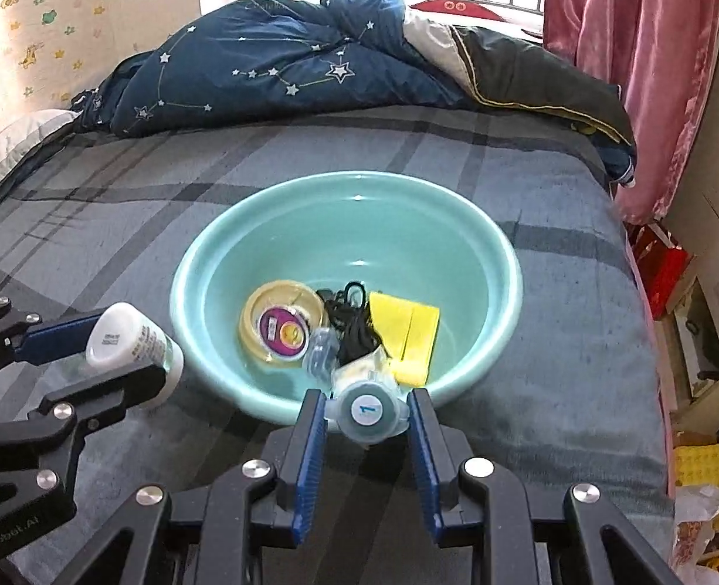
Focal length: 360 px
[request] Say which is nearer to the lens: the small teal-capped container at pixel <370, 409> or the rumpled star-print quilt at pixel <268, 70>.
[reply] The small teal-capped container
[request] What is the depth value of the spot at pixel <455, 300>?
[reply] 31.8 centimeters
[request] Compared with the spot at pixel <75, 307>, is the spot at pixel <353, 398> closer to the camera?
[reply] Yes
[request] Depth difference? the spot at pixel <656, 134> vs. the spot at pixel <314, 334>.
[reply] 40.5 centimeters
[request] How far is the spot at pixel <432, 467> from me, looking through this camera?
[reply] 7.6 centimeters
[request] How far into the scene is the spot at pixel <90, 133>, counting from the camera?
[reply] 88.7 centimeters
[request] Work out how far the small teal-capped container at pixel <370, 409> is from the rumpled star-print quilt at pixel <268, 70>.
[reply] 74.9 centimeters
[request] I want to know how far the spot at pixel <75, 307> is from the spot at pixel <432, 467>.
[reply] 49.5 centimeters
